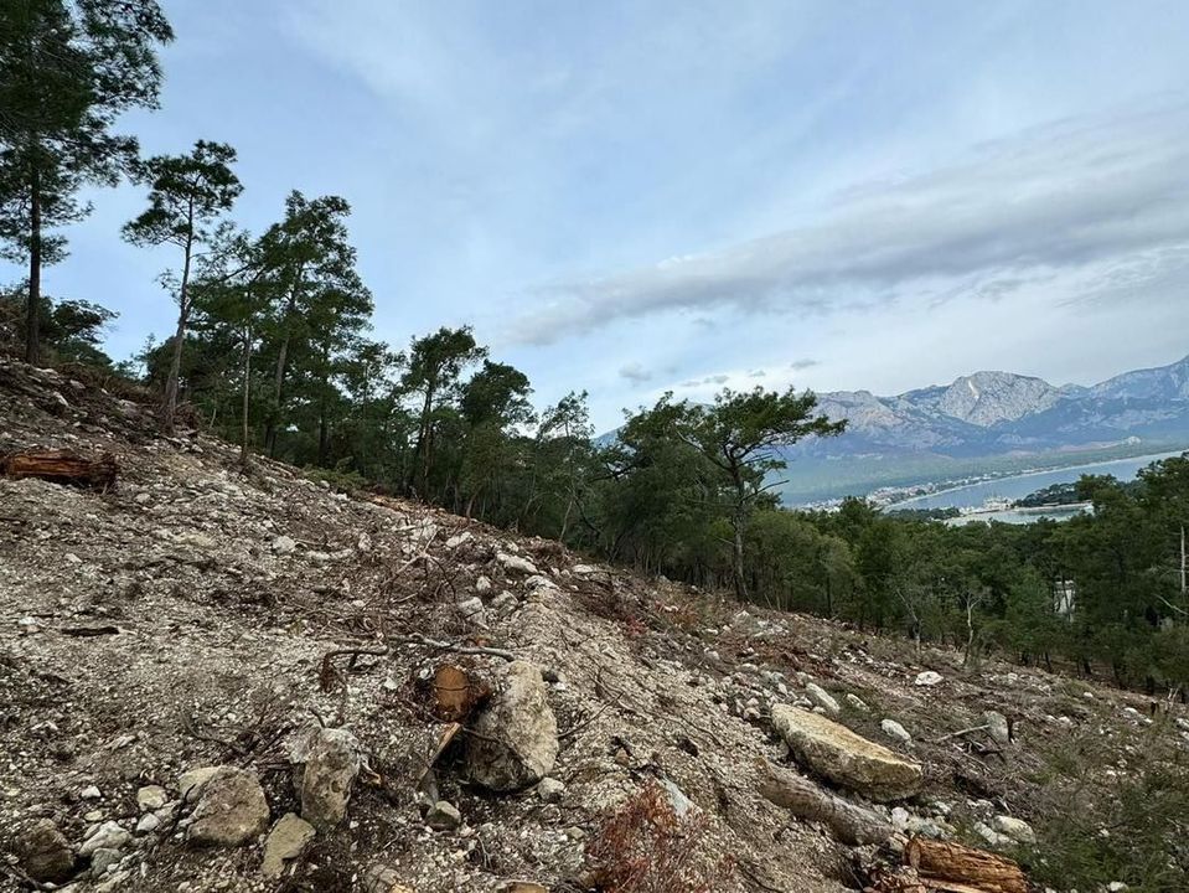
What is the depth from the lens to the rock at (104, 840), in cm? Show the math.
Opposite edges: (79, 849), (130, 836)
True size across the view ~ 27.3 cm
Size in pixels = sqrt((130 - 79)**2 + (849 - 836)**2) = 53 px
Focal length ~ 620 px
Distance = focal length * true size / size in pixels = 620 * 27.3 / 53 = 319.4 cm
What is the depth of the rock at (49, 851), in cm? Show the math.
Opposite edges: (44, 818), (44, 883)
True size across the view ~ 31.8 cm
Size in pixels = 883 - 818 = 65 px
Distance = focal length * true size / size in pixels = 620 * 31.8 / 65 = 303.3 cm
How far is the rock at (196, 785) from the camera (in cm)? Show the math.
Opposite edges: (218, 766), (187, 802)
True size across the view ~ 26.9 cm
Size in pixels = sqrt((218 - 187)**2 + (802 - 766)**2) = 48 px
Distance = focal length * true size / size in pixels = 620 * 26.9 / 48 = 347.5 cm
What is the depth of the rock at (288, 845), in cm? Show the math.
Opposite edges: (302, 818), (264, 875)
True size across the view ~ 35.4 cm
Size in pixels = sqrt((302 - 264)**2 + (875 - 818)**2) = 69 px
Distance = focal length * true size / size in pixels = 620 * 35.4 / 69 = 318.1 cm
